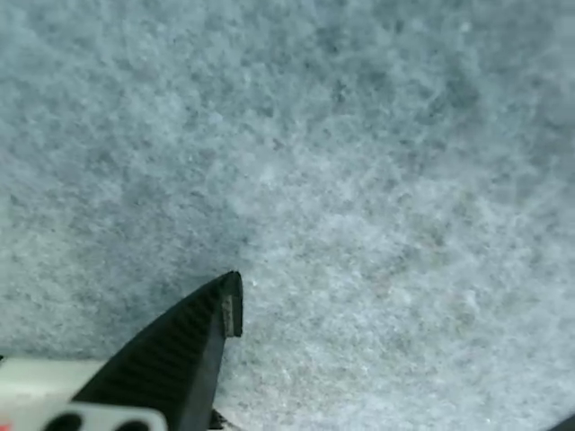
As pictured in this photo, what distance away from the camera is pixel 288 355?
0.146 metres

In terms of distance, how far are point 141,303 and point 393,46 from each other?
0.110 m

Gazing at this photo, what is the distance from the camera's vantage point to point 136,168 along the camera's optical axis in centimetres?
11.5

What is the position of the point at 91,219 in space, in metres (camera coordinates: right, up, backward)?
(-0.057, -0.002, -0.124)

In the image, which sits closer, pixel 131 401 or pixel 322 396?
pixel 131 401

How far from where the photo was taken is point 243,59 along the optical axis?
0.100 metres

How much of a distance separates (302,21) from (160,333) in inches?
3.22

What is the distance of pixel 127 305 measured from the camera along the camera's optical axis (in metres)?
0.139

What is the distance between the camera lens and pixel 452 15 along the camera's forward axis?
0.304ft

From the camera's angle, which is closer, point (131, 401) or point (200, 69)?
point (131, 401)

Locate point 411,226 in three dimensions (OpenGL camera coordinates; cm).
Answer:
(3.8, -0.4, -12.0)

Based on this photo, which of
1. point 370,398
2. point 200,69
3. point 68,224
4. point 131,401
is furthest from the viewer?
point 370,398

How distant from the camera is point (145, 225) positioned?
0.124 meters

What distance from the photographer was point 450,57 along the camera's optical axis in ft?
0.318

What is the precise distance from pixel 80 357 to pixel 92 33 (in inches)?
4.50

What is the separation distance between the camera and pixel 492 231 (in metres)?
0.119

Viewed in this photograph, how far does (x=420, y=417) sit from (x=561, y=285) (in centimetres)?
7.3

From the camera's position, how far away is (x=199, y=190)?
11.7 centimetres

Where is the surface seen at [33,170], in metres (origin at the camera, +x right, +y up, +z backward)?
(-0.070, 0.012, -0.116)

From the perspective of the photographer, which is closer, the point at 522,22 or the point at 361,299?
the point at 522,22

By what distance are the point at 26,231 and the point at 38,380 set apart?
0.061 m

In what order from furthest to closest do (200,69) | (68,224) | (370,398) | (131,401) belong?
(370,398), (68,224), (200,69), (131,401)

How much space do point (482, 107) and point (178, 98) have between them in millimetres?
77
